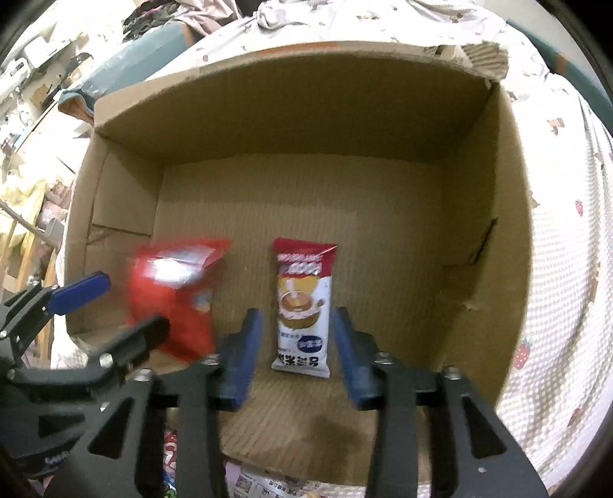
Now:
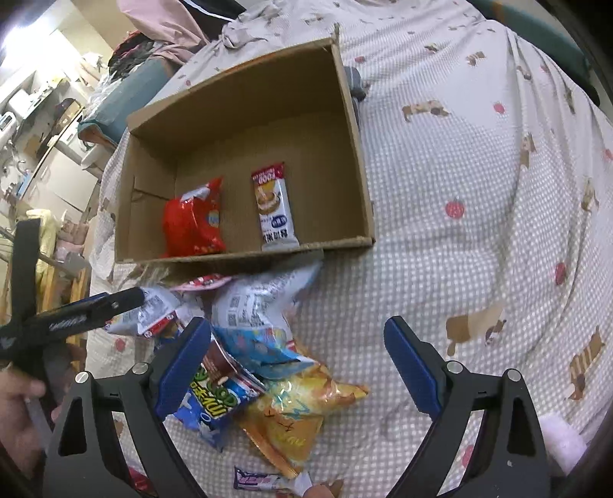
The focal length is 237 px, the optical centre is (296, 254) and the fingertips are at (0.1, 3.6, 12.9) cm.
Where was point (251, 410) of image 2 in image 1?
out of view
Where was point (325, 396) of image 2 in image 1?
out of view
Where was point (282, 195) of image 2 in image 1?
[325, 304]
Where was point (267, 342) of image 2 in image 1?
out of view
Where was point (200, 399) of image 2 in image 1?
out of view
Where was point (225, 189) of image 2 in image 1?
[229, 254]
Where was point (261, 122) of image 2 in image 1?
[304, 151]
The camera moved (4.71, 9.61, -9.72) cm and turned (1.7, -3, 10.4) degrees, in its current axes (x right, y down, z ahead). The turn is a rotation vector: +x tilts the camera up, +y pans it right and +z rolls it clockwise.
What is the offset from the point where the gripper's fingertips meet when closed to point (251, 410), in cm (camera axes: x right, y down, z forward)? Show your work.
Same point in image 1: out of view, so can't triangulate
Estimated depth ≈ 16.0 cm
Right of the camera ≈ -3.7 cm
Down from the camera ≈ 12.7 cm
From the fingertips = (right, down, depth) - fingertips = (-3.7, 12.7, 16.0) - (0.1, 3.6, 12.9) = (-3.8, 9.1, 3.1) cm
Between the fingers? no
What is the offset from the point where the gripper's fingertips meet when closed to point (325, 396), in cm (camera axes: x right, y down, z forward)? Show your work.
Same point in image 1: out of view, so can't triangulate
Estimated depth ≈ 15.0 cm
Right of the camera ≈ 2.1 cm
Down from the camera ≈ 10.4 cm
From the fingertips = (right, down, depth) - fingertips = (2.1, 10.4, 15.0) - (0.1, 3.6, 12.9) = (2.0, 6.8, 2.1) cm
Between the fingers? no
